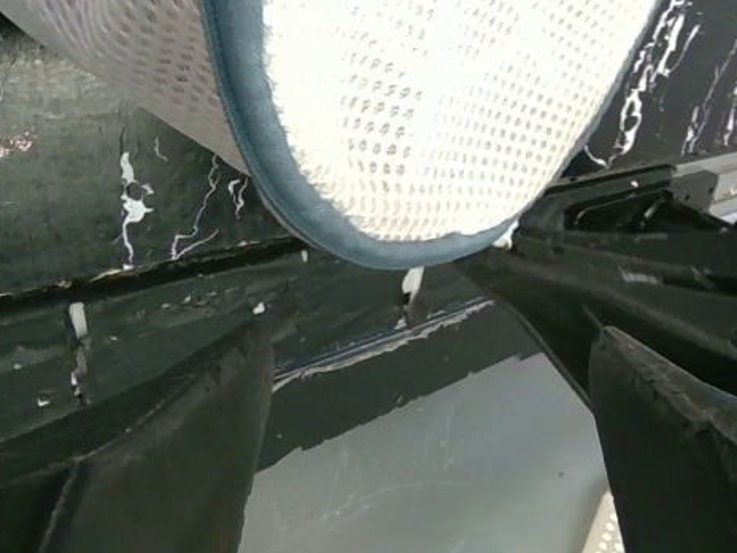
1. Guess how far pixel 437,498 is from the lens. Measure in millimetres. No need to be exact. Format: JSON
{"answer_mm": 491}
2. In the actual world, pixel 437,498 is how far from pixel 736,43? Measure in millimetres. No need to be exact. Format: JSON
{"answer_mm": 396}
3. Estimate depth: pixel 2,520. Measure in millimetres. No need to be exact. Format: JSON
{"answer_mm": 62}
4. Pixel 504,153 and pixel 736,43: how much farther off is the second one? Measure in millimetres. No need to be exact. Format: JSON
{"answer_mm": 304}
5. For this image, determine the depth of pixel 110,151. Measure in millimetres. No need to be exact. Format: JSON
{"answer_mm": 236}
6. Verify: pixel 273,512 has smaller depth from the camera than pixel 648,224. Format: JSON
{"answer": true}
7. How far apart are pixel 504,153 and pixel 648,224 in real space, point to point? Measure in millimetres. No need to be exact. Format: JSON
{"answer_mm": 352}
